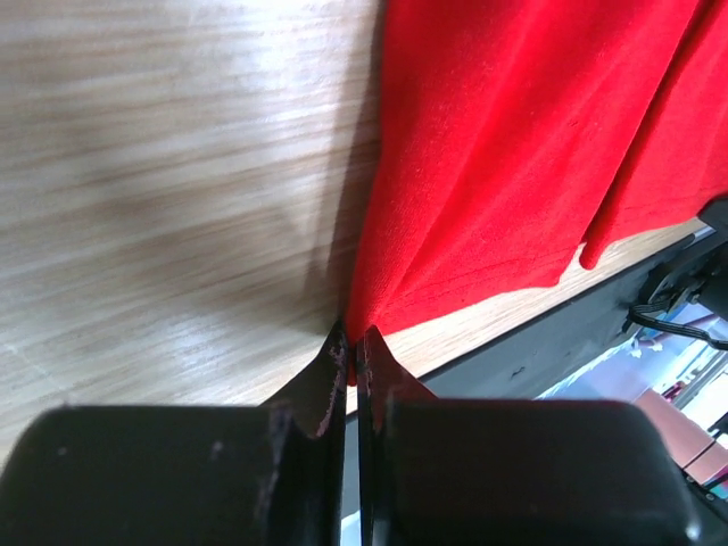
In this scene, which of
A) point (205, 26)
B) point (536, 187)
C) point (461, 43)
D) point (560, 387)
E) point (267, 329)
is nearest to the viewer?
point (205, 26)

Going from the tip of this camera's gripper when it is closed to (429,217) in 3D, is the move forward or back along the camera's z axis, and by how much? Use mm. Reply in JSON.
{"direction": "back", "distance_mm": 22}

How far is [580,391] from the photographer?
1.343 ft

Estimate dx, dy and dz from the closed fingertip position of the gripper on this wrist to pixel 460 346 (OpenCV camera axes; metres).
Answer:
(0.049, 0.016, 0.066)

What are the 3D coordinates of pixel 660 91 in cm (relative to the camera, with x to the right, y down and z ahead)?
(11.1, -6.9, 16.6)

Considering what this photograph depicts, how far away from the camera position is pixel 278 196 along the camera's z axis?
10.3 centimetres

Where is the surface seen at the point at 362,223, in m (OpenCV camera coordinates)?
(-0.001, -0.014, 0.125)

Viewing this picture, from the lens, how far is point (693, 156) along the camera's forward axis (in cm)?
20.9

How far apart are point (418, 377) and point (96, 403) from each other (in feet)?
0.463

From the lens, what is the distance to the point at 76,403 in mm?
112

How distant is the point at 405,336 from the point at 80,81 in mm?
137

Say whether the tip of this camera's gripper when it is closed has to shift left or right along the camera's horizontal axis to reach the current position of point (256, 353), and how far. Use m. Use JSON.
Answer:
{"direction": "left", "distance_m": 0.029}

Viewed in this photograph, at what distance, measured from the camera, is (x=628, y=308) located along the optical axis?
0.327m

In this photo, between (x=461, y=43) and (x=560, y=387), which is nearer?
(x=461, y=43)

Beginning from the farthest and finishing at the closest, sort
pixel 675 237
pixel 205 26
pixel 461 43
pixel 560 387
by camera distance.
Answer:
pixel 560 387 → pixel 675 237 → pixel 461 43 → pixel 205 26

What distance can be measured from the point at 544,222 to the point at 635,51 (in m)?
0.062

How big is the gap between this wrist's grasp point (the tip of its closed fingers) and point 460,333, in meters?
0.075

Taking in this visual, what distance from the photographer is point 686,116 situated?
0.185m

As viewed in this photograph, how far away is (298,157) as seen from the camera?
0.327ft

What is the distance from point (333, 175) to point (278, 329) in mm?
51

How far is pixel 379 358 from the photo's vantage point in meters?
0.107

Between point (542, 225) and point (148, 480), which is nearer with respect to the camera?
point (148, 480)

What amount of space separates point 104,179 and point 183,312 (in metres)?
0.040

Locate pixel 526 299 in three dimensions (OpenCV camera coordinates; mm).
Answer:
(81, 12, 224)

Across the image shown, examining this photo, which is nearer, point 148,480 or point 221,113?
point 148,480

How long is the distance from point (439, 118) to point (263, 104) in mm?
43

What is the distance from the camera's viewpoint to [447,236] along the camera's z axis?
5.60 inches
